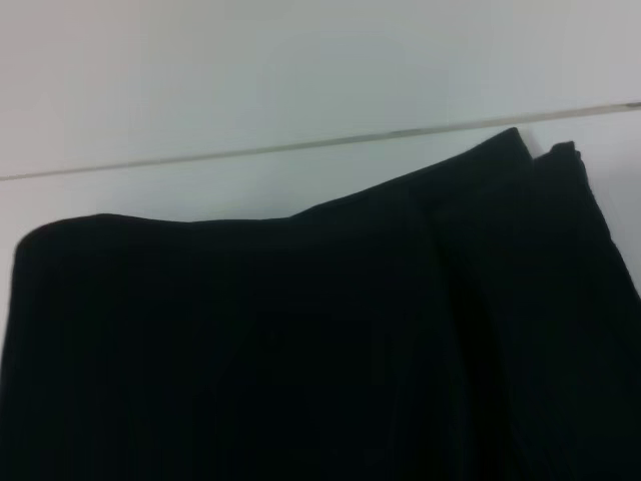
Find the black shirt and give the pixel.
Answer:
(301, 351)

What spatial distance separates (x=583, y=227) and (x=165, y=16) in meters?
0.350

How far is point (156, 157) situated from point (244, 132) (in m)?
0.064

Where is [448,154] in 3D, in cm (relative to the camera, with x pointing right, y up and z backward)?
(5.9, 4.3, -29.6)

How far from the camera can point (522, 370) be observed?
23.4 centimetres

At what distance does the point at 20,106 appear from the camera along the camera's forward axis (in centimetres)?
48.7

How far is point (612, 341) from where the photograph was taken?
228 millimetres

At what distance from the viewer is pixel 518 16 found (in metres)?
0.321

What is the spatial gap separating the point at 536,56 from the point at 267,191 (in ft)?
0.503

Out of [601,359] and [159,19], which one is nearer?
[601,359]

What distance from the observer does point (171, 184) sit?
0.368 meters

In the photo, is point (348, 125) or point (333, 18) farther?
point (333, 18)

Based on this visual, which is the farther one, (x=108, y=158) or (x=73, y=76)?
(x=73, y=76)

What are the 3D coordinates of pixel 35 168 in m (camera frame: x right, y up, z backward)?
(-0.207, 0.052, -0.436)

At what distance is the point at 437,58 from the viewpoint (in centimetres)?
33.0

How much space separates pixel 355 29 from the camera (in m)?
0.369

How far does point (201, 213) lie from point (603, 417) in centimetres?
22.6

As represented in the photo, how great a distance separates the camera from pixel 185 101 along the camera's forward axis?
0.402 meters
